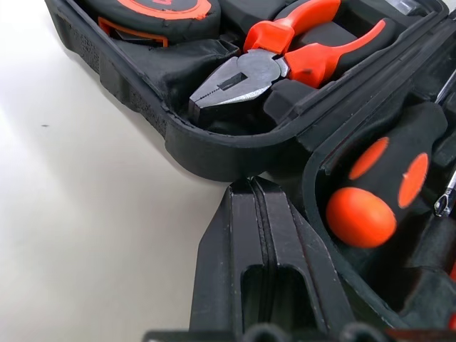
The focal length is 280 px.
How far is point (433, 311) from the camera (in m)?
0.082
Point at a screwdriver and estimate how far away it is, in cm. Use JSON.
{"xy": [366, 209], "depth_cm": 8.8}
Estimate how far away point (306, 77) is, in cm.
11.2
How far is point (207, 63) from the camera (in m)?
0.109
